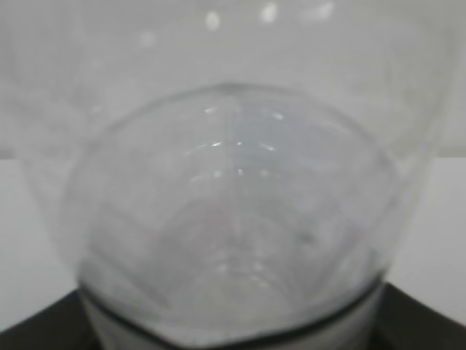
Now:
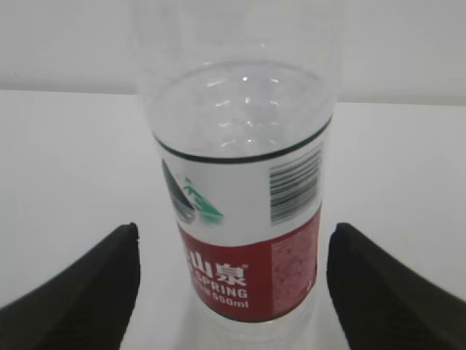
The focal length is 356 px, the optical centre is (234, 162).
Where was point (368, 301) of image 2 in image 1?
on the gripper
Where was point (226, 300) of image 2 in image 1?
out of view
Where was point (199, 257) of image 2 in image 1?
out of view
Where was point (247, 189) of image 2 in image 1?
out of view
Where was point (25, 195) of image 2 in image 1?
out of view
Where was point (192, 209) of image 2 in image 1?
moved
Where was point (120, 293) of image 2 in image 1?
on the gripper
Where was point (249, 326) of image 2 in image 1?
out of view
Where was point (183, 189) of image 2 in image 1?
moved
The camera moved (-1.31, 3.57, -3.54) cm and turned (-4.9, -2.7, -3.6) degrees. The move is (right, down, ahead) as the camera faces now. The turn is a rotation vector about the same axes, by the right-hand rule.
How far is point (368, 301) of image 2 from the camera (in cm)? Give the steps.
In image 1: it moves with the camera, so can't triangulate
Estimated depth ≈ 8.9 cm
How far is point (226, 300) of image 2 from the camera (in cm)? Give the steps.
In image 1: out of view, so can't triangulate
Estimated depth ≈ 14.8 cm
